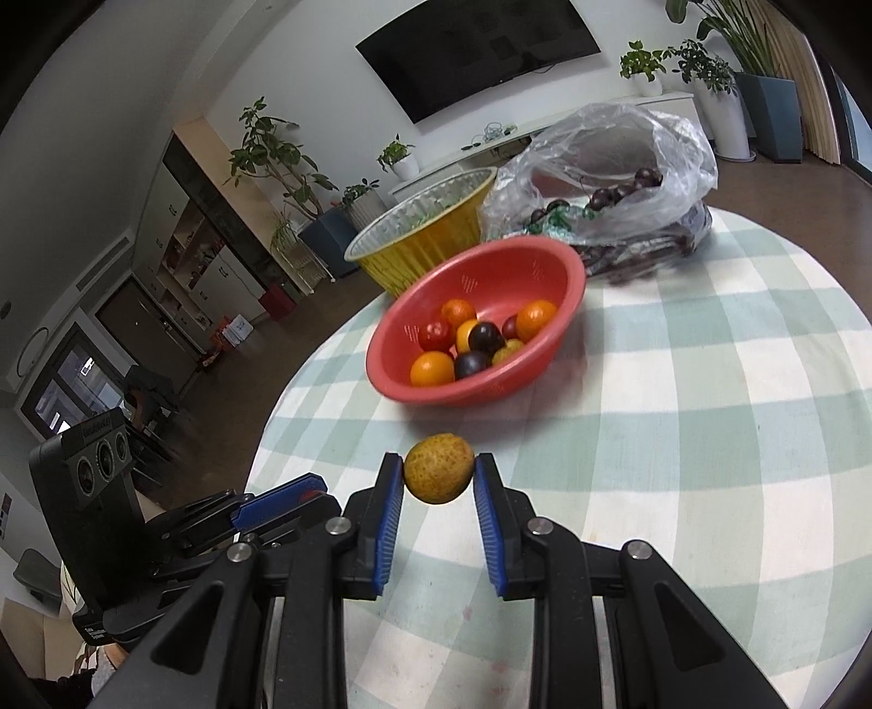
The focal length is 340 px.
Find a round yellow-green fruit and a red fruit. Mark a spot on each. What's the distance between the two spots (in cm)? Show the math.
Round yellow-green fruit: at (437, 471), depth ≈ 11.2 cm
Red fruit: at (437, 336), depth ≈ 27.0 cm
Offset across the image ≈ 6.6 cm
Depth offset = 27.0 - 11.2 = 15.8 cm
Distance = √(offset across the image² + depth offset²) = √(6.6² + 15.8²) = 17.1 cm
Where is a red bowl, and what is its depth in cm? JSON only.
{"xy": [504, 274], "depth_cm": 32.1}
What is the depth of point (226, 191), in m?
2.236
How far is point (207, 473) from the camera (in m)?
1.845
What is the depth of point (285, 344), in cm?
240.3
